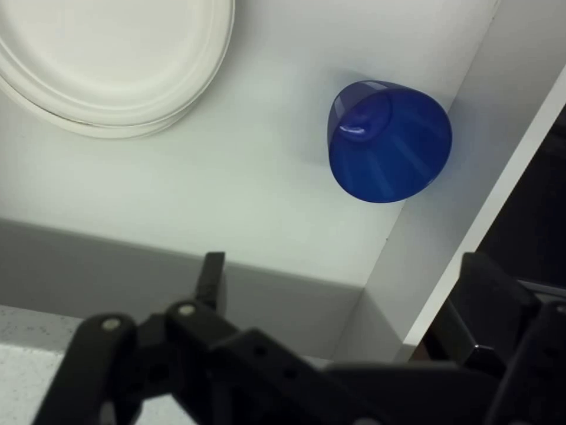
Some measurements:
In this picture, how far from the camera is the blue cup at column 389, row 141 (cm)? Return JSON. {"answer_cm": 34.2}
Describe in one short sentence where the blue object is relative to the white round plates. The blue cup is to the right of the white plates.
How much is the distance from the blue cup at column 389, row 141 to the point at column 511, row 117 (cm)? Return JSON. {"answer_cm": 8.9}
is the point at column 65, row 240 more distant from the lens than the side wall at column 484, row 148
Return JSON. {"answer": true}
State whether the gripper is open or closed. The gripper is open.
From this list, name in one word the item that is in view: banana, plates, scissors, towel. Plates
